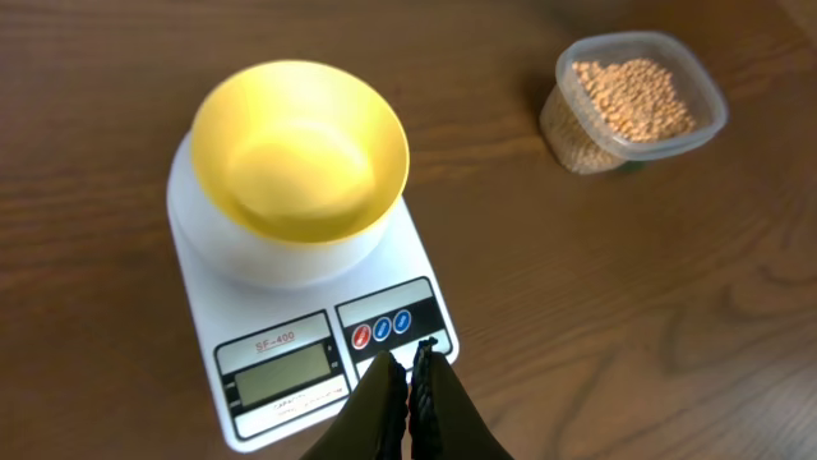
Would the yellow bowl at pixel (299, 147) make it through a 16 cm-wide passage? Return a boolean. True
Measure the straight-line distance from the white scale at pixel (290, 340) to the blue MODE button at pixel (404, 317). Approx. 7.3 cm
